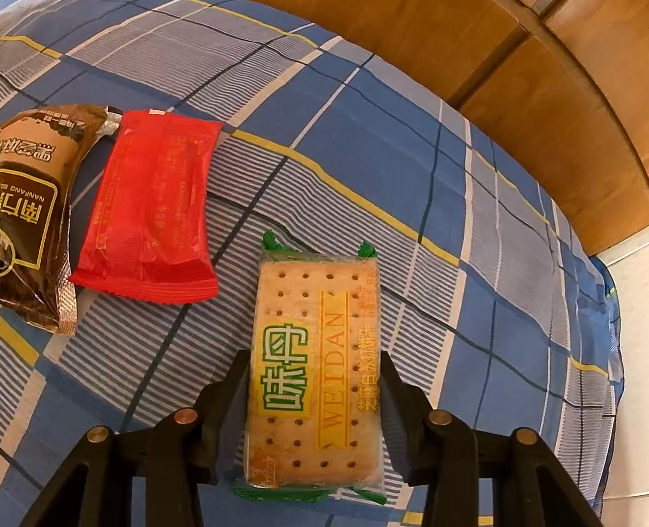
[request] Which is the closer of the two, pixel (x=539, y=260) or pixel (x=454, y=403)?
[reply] Pixel (x=454, y=403).
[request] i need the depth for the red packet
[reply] 0.110 meters.
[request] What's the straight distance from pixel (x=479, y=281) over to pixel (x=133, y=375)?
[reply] 0.212 meters.
